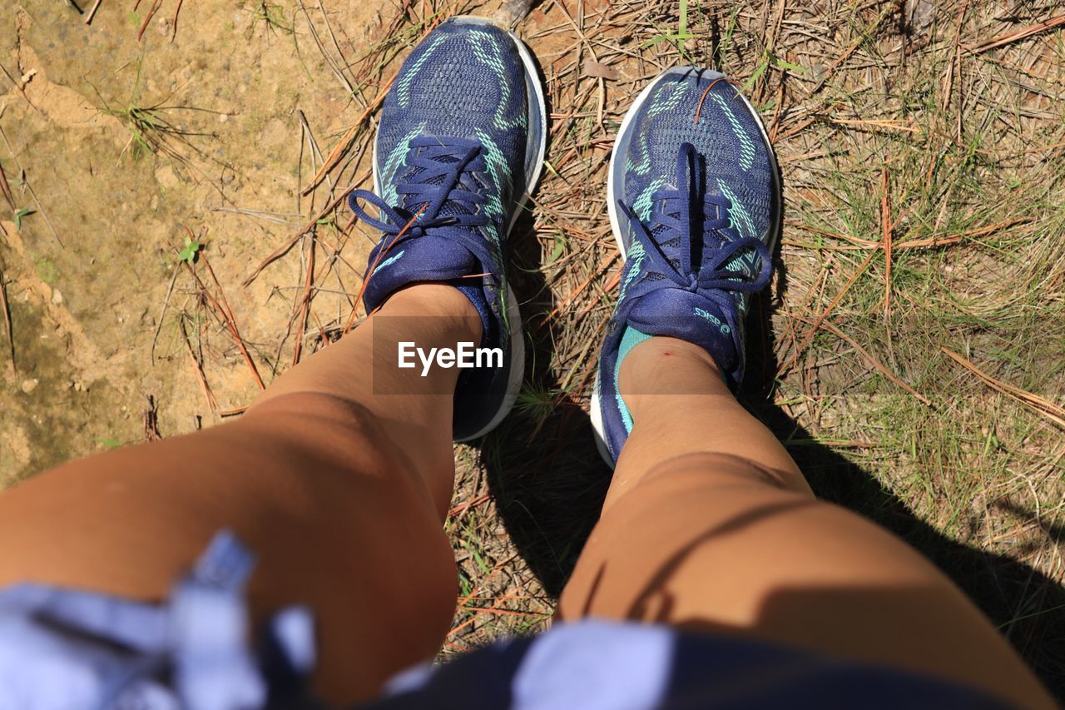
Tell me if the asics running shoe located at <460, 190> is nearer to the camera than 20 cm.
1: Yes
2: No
2
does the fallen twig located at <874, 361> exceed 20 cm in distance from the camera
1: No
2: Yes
2
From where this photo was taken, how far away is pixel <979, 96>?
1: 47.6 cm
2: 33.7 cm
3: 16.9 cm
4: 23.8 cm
1
